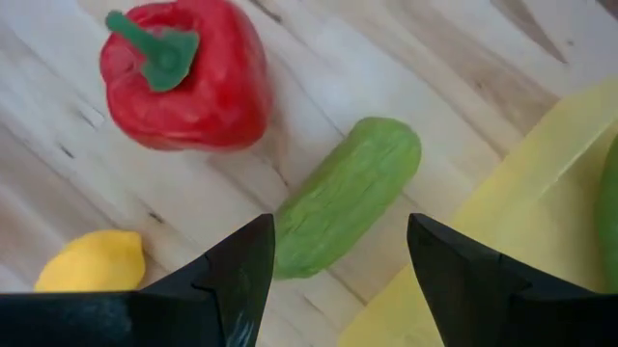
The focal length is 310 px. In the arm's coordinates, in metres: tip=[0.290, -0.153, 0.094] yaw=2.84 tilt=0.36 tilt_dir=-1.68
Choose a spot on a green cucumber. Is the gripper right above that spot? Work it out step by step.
Green cucumber: pixel (326, 215)
Going straight down, the gripper lands at: (340, 210)
Gap right in the image ~ -0.007 m
Gap up in the image ~ -0.003 m
Image right, in the arm's axes = (cos(yaw), sin(yaw)) = (cos(2.84), sin(2.84)) = (-0.955, 0.297)
Image up, in the arm's axes = (-sin(yaw), cos(yaw)) = (-0.297, -0.955)
Move = gap right * image right + gap up * image up = -0.007 * (-0.955, 0.297) + (-0.003) * (-0.297, -0.955) = (0.008, 0.001) m
Target = tip + move = (0.290, -0.153) + (0.008, 0.001) = (0.298, -0.152) m
Distance to move = sqrt(0.008**2 + 0.001**2) = 0.008 m
Lined up (within 0.02 m)? 0.008 < 0.02, so yes
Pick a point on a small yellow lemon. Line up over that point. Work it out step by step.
Small yellow lemon: pixel (99, 264)
Going straight down, the gripper lands at: (340, 210)
Gap right in the image ~ -0.138 m
Gap up in the image ~ -0.035 m
Image right, in the arm's axes = (cos(yaw), sin(yaw)) = (cos(2.84), sin(2.84)) = (-0.955, 0.297)
Image up, in the arm's axes = (-sin(yaw), cos(yaw)) = (-0.297, -0.955)
Move = gap right * image right + gap up * image up = -0.138 * (-0.955, 0.297) + (-0.035) * (-0.297, -0.955) = (0.142, -0.008) m
Target = tip + move = (0.290, -0.153) + (0.142, -0.008) = (0.432, -0.161) m
Distance to move = sqrt(0.142**2 + (-0.008)**2) = 0.142 m
Already lined up (within 0.02 m)? 0.142 >= 0.02, so no
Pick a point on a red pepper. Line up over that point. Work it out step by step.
Red pepper: pixel (189, 101)
Going straight down, the gripper lands at: (340, 210)
Gap right in the image ~ -0.064 m
Gap up in the image ~ 0.049 m
Image right, in the arm's axes = (cos(yaw), sin(yaw)) = (cos(2.84), sin(2.84)) = (-0.955, 0.297)
Image up, in the arm's axes = (-sin(yaw), cos(yaw)) = (-0.297, -0.955)
Move = gap right * image right + gap up * image up = -0.064 * (-0.955, 0.297) + 0.049 * (-0.297, -0.955) = (0.047, -0.066) m
Target = tip + move = (0.290, -0.153) + (0.047, -0.066) = (0.337, -0.219) m
Distance to move = sqrt(0.047**2 + (-0.066)**2) = 0.081 m
Already lined up (within 0.02 m)? 0.081 >= 0.02, so no
